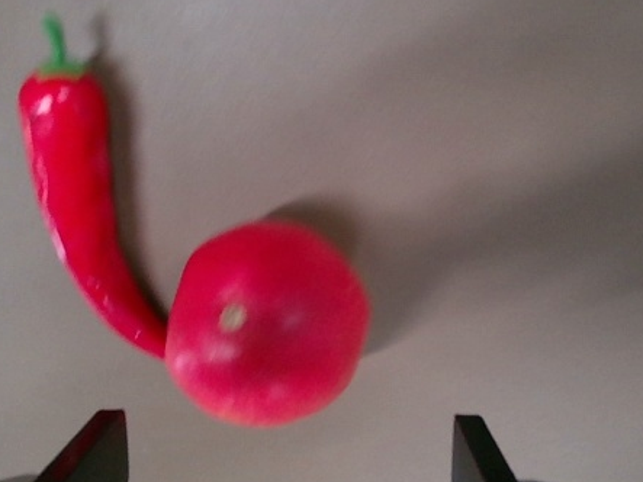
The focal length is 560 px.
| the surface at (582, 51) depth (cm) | 19 |
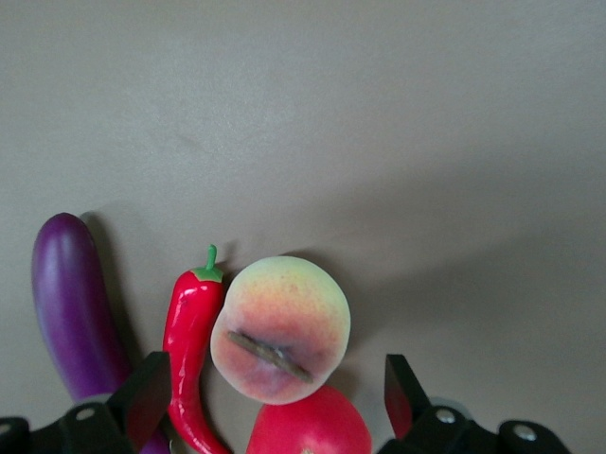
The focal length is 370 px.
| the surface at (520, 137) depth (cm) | 22 |
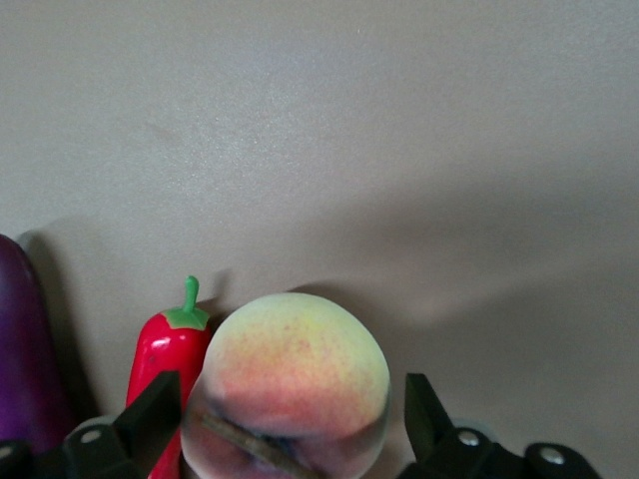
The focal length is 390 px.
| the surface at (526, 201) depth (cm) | 17 |
